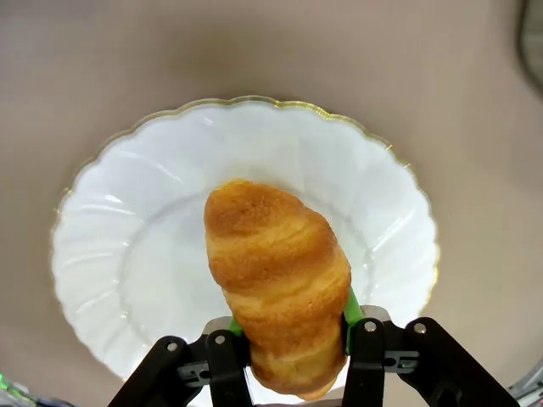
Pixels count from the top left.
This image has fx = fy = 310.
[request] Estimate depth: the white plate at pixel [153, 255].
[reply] It's about 5.6 inches away.
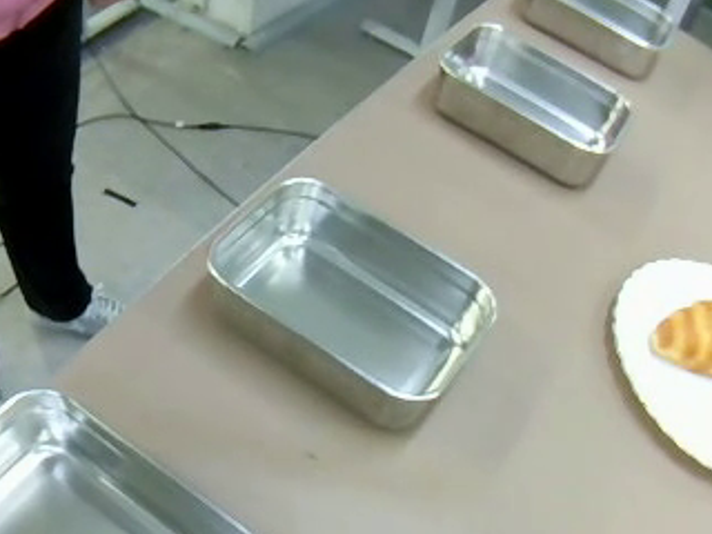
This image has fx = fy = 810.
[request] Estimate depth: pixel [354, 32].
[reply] It's about 99.3 inches away.
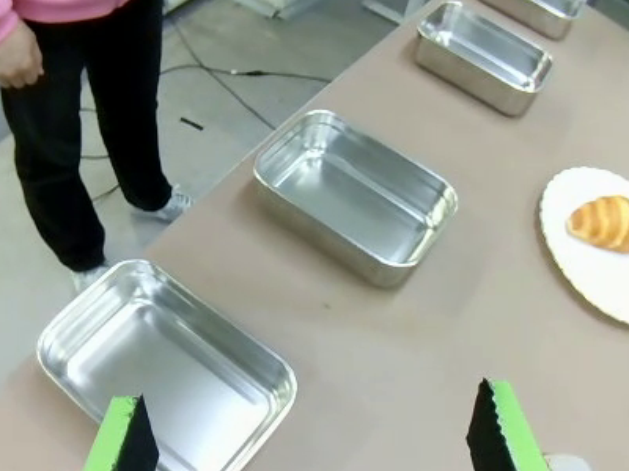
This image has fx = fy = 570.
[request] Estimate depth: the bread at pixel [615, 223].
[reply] It's about 23.5 inches away.
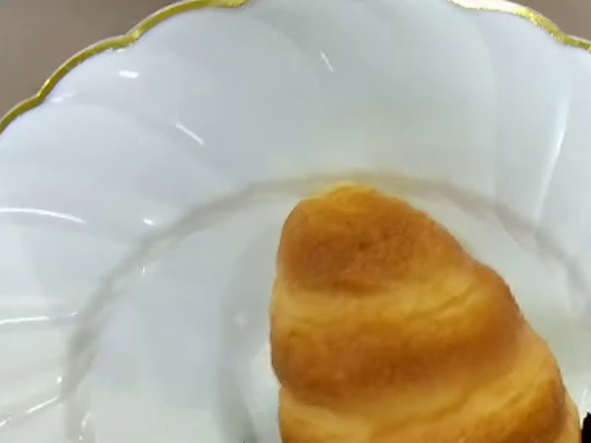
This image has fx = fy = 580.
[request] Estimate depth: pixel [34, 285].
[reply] It's about 4.6 inches away.
